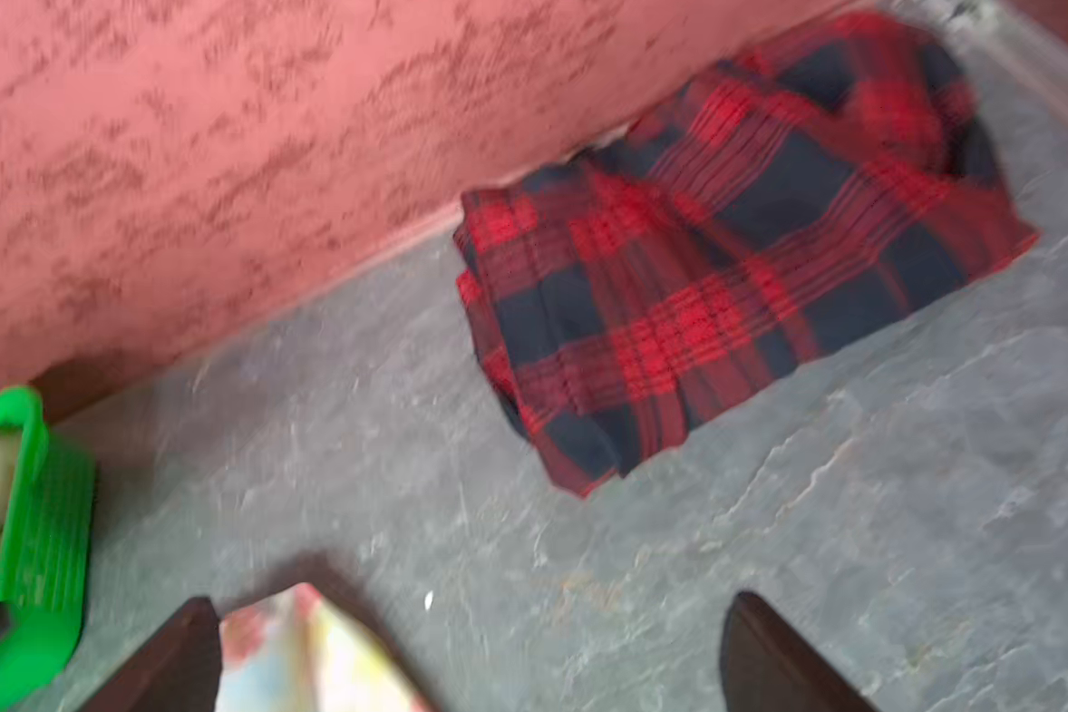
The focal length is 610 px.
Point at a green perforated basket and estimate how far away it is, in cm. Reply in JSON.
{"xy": [44, 542], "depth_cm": 51.6}
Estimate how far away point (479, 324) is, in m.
0.466
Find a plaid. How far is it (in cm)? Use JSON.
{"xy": [794, 202], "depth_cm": 34.6}
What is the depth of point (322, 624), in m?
0.409
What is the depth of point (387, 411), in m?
0.487
